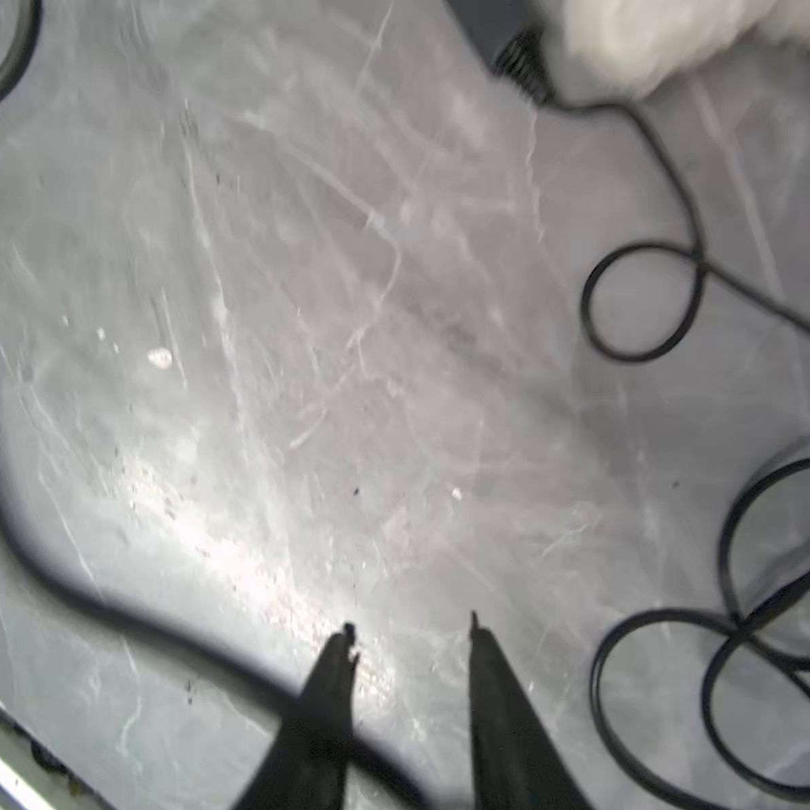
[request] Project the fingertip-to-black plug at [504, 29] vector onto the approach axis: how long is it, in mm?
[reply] 220 millimeters
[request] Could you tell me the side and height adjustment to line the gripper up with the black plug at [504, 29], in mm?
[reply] 52 millimeters right / 139 millimeters up
